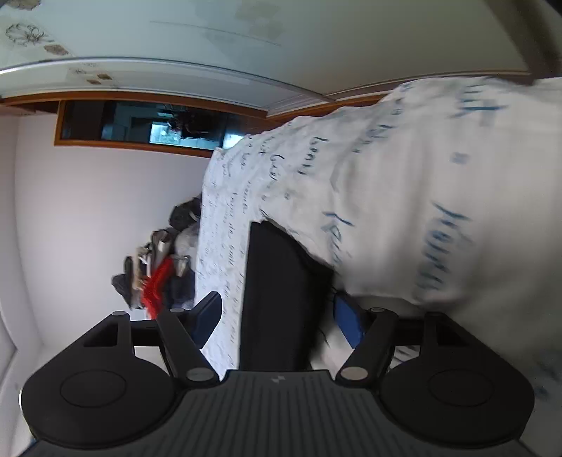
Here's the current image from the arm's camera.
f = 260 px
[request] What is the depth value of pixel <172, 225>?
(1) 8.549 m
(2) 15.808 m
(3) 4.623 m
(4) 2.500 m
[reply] 4
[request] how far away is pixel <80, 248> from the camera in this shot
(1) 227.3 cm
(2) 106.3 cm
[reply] 1
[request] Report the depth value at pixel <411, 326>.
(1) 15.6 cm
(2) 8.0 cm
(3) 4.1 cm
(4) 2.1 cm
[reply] 2
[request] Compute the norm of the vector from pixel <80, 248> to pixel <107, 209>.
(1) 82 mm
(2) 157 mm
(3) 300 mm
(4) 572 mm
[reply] 4
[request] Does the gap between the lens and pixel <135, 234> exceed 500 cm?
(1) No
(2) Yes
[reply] 1
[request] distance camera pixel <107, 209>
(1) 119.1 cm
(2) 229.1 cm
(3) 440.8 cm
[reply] 2
